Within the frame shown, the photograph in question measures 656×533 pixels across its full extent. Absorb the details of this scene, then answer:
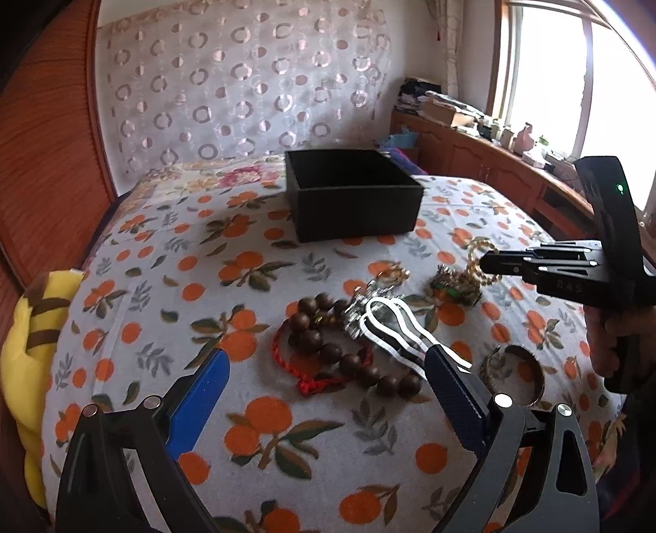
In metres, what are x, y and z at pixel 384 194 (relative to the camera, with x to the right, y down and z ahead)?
(0.053, -0.078, 0.223)

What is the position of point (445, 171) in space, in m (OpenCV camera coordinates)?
(0.839, -0.761, 1.538)

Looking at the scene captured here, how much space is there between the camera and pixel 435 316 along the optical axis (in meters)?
0.187

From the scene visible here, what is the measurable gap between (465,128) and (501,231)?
1.590 m

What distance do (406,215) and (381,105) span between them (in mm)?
2163

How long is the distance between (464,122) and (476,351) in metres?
1.853

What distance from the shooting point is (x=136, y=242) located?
9.41 inches

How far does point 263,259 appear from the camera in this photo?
0.737 ft

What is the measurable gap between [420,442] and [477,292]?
5.49 inches

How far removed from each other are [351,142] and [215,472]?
228.4 centimetres

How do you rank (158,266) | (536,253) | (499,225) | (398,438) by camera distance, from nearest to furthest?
(398,438)
(536,253)
(158,266)
(499,225)

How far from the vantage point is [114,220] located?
0.667 metres

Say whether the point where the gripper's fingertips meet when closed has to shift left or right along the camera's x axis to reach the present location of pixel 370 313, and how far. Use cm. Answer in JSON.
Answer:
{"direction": "right", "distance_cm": 2.8}

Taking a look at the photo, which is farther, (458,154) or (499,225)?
(458,154)

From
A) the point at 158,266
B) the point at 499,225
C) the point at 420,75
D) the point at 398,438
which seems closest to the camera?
the point at 398,438

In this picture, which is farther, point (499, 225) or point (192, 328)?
point (499, 225)

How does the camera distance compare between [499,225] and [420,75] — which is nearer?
[499,225]

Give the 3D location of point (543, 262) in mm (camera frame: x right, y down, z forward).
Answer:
(169, -13, 143)

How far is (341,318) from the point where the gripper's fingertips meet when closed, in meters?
0.044

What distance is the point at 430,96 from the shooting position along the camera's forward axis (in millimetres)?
1391

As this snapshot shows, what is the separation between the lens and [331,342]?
16.8 cm

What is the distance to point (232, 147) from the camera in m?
1.718

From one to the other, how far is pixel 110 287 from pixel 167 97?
1.963 m

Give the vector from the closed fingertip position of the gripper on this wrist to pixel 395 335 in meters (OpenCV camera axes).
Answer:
(0.044, 0.002, 0.026)

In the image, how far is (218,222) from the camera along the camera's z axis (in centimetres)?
26.7

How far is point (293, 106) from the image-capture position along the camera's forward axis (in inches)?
64.54

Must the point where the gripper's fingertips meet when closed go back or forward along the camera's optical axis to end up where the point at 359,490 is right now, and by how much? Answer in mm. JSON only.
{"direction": "back", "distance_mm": 32}
